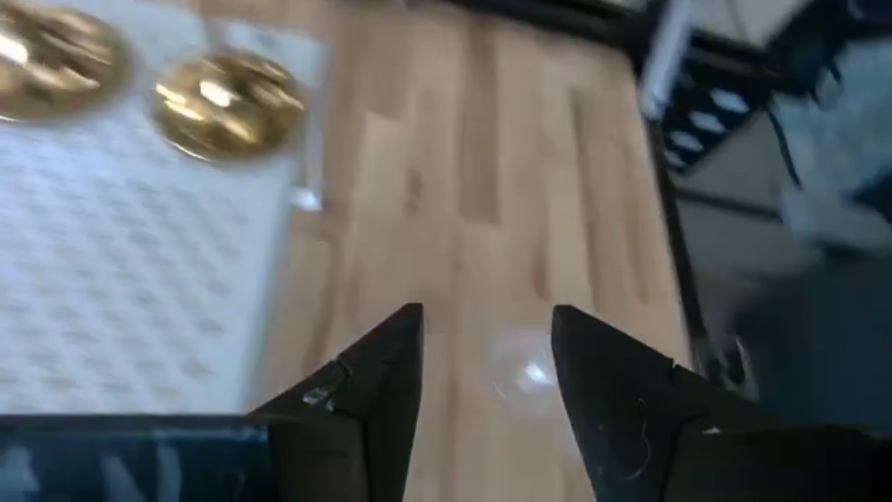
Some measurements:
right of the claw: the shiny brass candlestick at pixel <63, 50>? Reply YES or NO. NO.
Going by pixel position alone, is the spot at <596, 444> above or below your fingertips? In the camera image, the spot at <596, 444> is below the fingertips.
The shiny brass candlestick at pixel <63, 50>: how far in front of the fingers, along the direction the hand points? 0.117 meters from the fingertips.
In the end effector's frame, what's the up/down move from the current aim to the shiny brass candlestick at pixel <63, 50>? 0.073 meters up in the tool frame.
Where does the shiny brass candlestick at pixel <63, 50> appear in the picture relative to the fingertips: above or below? In the picture, the shiny brass candlestick at pixel <63, 50> is above the fingertips.
